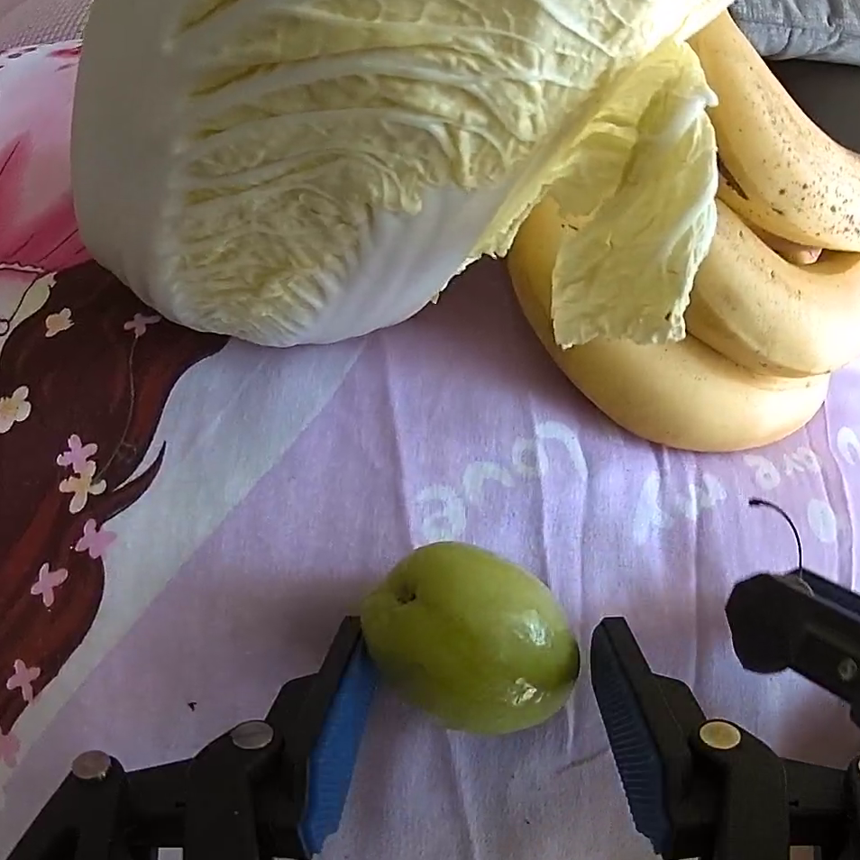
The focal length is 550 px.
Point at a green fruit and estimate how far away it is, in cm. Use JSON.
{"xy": [465, 633], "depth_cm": 9.9}
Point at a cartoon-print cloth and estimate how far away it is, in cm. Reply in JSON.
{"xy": [55, 523], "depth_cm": 10.7}
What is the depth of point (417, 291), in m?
0.115
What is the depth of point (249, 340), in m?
0.133
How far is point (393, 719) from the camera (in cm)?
12.0
